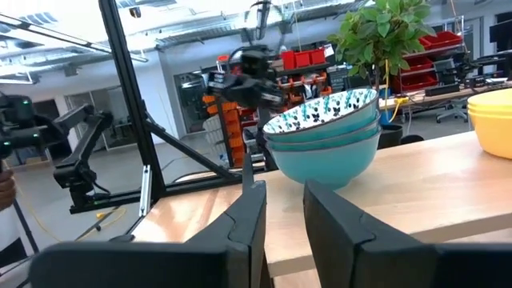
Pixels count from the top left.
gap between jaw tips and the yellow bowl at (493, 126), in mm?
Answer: From the end effector fingertips to the yellow bowl at (493, 126) it is 277 mm.
